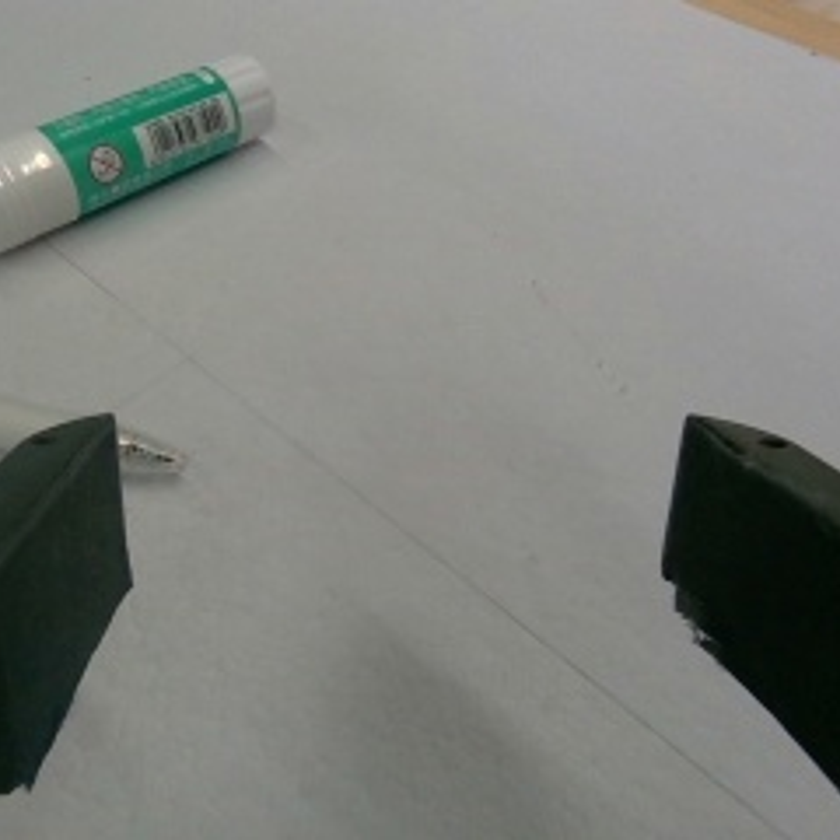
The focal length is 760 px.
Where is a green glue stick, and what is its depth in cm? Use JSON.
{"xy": [68, 166], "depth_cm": 19.7}
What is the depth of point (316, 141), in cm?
24.6
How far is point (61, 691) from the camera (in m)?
0.077
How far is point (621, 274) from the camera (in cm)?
21.7
